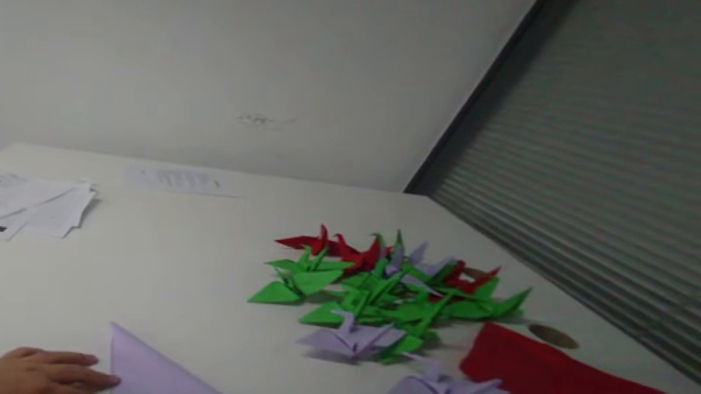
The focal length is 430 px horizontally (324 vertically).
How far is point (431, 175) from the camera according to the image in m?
1.424

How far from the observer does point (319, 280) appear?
0.660 metres

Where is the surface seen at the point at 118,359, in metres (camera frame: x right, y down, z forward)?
(-0.223, 0.231, 0.398)

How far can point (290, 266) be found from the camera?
69.3 cm

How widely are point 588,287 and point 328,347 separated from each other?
0.603 meters

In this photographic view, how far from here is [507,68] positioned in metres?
1.340

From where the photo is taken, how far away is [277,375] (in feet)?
1.589

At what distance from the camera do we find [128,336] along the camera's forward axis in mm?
429

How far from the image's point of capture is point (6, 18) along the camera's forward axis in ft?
3.016

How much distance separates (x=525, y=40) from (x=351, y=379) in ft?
3.702

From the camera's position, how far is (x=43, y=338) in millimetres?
365

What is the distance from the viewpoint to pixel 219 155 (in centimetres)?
121.7

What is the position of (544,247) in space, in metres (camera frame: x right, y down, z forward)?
(0.333, 0.137, 1.113)

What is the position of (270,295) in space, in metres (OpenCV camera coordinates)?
(-0.100, 0.182, 0.620)

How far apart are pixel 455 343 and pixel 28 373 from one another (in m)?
0.543
